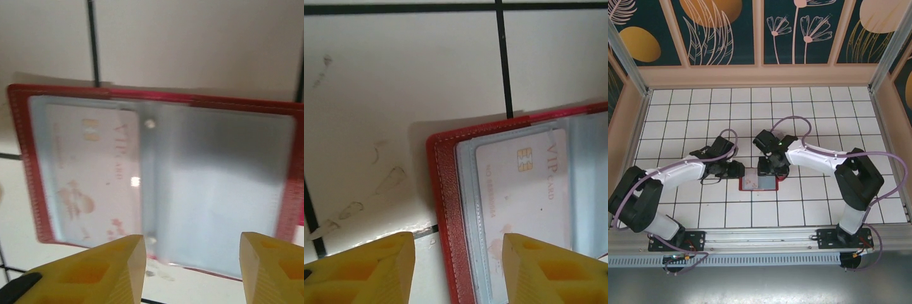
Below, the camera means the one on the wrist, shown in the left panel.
Aligning the TCP with the empty-looking grey sleeve at pixel (x=218, y=190) requires a shift to the right.
